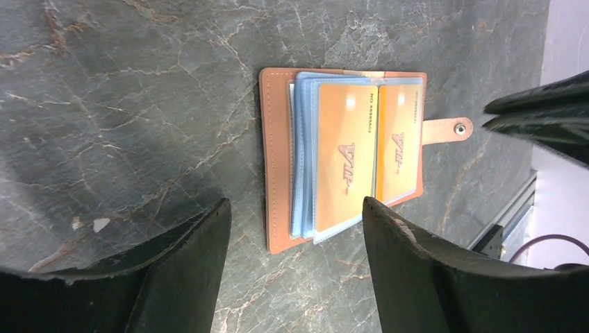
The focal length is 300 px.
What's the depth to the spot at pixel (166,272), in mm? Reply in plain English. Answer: Looking through the camera, the spot at pixel (166,272) is about 76 mm away.
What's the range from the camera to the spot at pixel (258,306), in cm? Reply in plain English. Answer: From the viewpoint of this photo, the spot at pixel (258,306) is 17.8 cm away.
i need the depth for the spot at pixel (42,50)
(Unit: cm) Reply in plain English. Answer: Seen from the camera, the spot at pixel (42,50) lies at a depth of 9.9 cm.
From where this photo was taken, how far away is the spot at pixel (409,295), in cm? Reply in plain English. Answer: The distance from the camera to the spot at pixel (409,295) is 8.6 cm.
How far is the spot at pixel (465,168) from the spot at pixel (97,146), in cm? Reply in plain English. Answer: Going straight from the spot at pixel (465,168) to the spot at pixel (97,146) covers 35.5 cm.
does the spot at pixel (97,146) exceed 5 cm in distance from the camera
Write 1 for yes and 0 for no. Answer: 1
